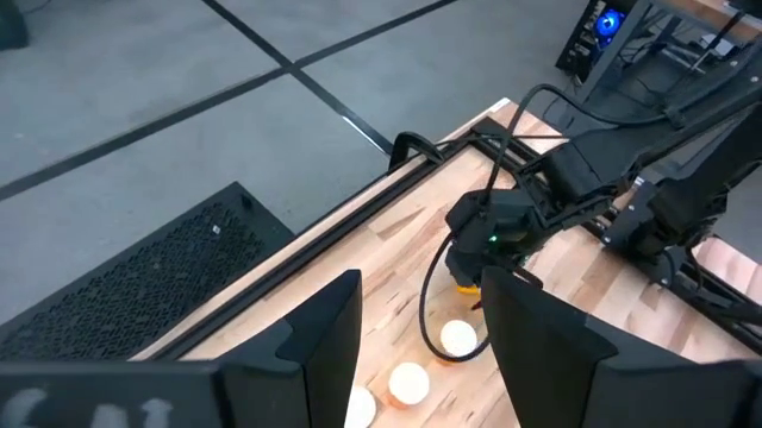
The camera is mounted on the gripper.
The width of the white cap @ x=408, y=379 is five centimetres.
